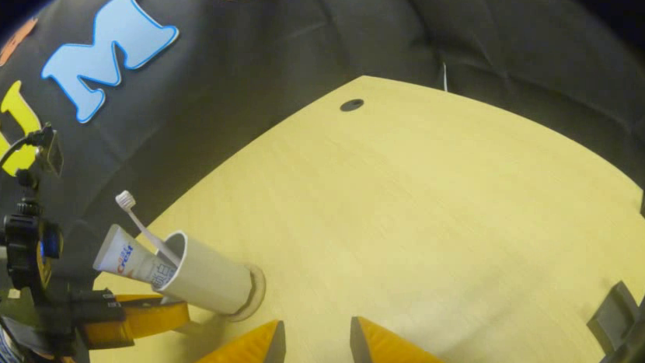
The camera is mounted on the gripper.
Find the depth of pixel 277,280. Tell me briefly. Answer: Roughly 11.0 inches.
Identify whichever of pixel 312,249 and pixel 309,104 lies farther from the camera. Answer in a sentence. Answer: Pixel 309,104 lies farther out.
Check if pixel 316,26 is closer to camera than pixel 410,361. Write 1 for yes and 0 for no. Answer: 0
